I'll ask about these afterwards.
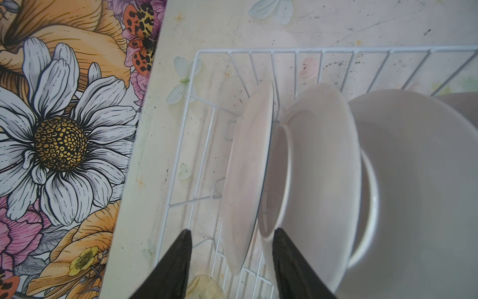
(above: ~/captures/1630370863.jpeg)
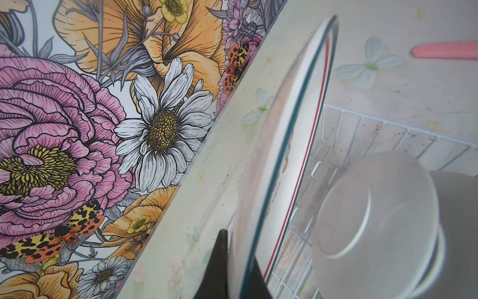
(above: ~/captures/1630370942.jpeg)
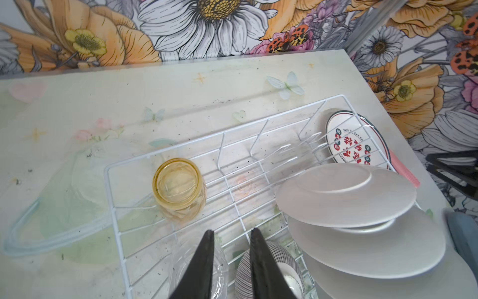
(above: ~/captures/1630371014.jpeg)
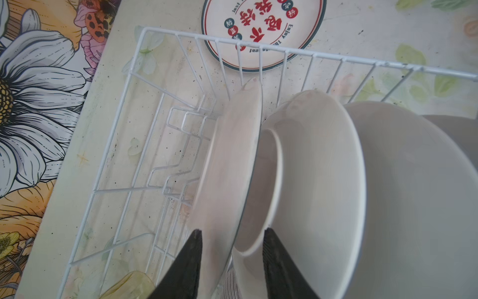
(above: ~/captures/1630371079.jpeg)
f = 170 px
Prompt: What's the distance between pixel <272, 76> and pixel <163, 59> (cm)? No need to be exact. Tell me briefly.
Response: About 22cm apart.

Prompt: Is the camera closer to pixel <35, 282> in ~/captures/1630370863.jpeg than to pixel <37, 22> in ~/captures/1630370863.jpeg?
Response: No.

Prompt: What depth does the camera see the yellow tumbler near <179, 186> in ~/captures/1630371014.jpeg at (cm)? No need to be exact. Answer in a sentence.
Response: It's about 22cm away.

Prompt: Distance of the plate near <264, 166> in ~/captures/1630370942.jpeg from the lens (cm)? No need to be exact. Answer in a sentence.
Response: I'd estimate 7cm.

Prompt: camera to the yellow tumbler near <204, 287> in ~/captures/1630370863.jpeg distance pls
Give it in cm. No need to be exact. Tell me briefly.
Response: 32cm or so.

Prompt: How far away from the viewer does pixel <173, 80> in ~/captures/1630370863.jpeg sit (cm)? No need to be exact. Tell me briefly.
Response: About 39cm from the camera.

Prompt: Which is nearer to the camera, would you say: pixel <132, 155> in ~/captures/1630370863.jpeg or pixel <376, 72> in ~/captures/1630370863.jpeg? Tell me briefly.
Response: Looks like pixel <376, 72> in ~/captures/1630370863.jpeg.

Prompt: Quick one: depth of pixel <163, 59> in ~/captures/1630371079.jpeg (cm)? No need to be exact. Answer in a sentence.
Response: It's about 34cm away.

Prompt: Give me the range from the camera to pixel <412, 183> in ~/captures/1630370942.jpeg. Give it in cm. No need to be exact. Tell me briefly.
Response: Depth: 16cm.

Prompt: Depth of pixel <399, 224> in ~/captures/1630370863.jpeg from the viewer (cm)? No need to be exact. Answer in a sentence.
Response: That's 10cm.

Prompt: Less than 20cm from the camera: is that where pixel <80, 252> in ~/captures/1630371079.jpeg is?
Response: No.

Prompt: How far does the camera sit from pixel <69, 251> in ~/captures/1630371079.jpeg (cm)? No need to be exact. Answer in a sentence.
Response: Pixel <69, 251> in ~/captures/1630371079.jpeg sits about 34cm away.

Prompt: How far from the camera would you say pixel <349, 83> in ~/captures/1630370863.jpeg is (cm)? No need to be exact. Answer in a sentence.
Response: I'd estimate 25cm.

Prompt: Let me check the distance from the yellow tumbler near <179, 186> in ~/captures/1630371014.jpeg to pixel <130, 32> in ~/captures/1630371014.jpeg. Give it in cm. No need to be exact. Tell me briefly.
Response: About 34cm apart.

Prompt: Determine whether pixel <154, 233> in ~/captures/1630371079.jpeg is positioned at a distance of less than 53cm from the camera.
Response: Yes.

